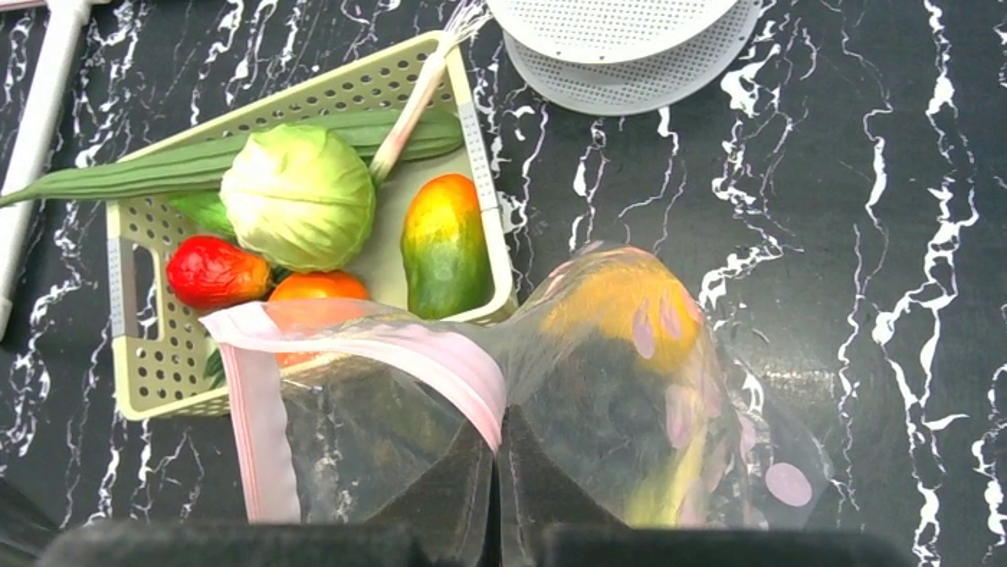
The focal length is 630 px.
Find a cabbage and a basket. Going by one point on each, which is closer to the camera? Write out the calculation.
Cabbage: at (298, 192), depth ≈ 39.1 cm
Basket: at (161, 343), depth ≈ 47.4 cm
Depths: 39.1 < 47.4
Answer: cabbage
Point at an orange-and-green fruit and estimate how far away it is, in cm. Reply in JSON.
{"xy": [446, 264], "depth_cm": 42.0}
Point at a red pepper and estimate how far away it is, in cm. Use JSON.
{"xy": [217, 275], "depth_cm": 47.8}
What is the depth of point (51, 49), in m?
0.620
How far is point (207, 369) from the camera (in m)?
0.507
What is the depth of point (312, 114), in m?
0.469
